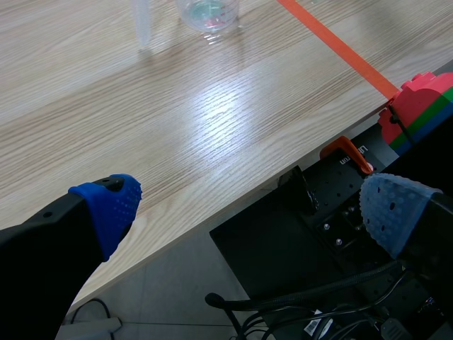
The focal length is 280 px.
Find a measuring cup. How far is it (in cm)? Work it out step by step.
Pixel: (207, 15)
Endpoints: (180, 15), (236, 15)
Span in pixels = 236 - 180 = 56 px
Actual span ≈ 6.7 cm
Distance = focal length * actual span / span in pixels = 280 * 6.7 / 56 = 33.5 cm
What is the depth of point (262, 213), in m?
0.489
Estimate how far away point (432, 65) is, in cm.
31.7
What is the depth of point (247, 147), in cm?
27.5
